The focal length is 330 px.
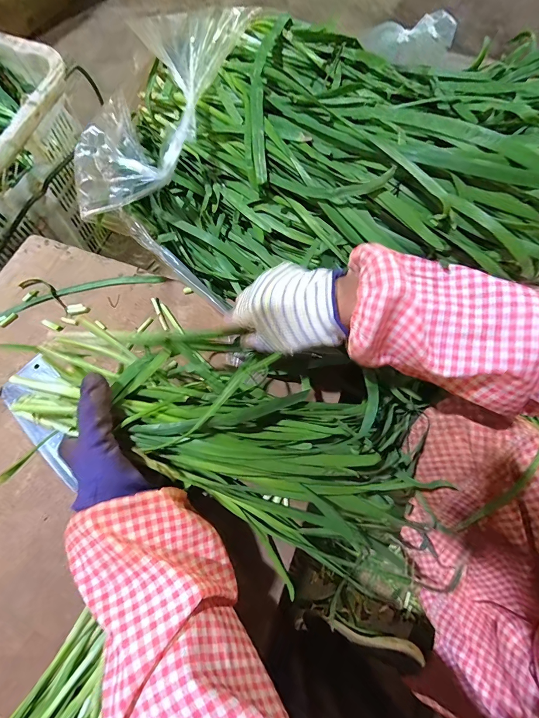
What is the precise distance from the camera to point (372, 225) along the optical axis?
1.097 ft

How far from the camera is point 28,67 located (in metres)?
0.621

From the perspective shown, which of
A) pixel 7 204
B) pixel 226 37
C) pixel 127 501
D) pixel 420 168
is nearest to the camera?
pixel 127 501

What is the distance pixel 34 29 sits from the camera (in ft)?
3.809

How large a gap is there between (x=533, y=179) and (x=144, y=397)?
0.388 meters

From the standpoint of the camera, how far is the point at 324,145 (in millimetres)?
341

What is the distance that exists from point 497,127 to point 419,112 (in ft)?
0.236

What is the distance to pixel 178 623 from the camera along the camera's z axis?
225 millimetres

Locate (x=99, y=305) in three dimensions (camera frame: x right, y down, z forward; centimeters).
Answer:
(-23.6, -7.5, 46.1)

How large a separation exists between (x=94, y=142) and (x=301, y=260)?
10.45 inches

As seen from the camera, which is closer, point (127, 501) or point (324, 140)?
point (127, 501)

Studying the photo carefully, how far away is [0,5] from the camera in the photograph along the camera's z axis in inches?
42.50

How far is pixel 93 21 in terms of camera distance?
3.938 feet

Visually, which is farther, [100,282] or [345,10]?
[345,10]

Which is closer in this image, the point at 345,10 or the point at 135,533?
the point at 135,533

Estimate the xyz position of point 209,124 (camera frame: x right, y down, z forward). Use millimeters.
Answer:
(-71, -277, 393)

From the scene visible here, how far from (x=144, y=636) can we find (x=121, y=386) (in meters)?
0.188

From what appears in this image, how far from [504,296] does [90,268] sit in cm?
50.4

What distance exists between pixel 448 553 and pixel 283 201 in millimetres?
509

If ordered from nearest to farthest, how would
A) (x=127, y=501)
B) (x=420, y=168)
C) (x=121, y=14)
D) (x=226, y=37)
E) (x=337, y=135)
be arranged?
(x=127, y=501)
(x=420, y=168)
(x=337, y=135)
(x=226, y=37)
(x=121, y=14)

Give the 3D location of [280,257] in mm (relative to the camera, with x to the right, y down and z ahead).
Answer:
(13, -124, 407)

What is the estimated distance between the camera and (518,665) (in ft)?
1.088

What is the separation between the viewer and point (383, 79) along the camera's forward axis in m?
0.362
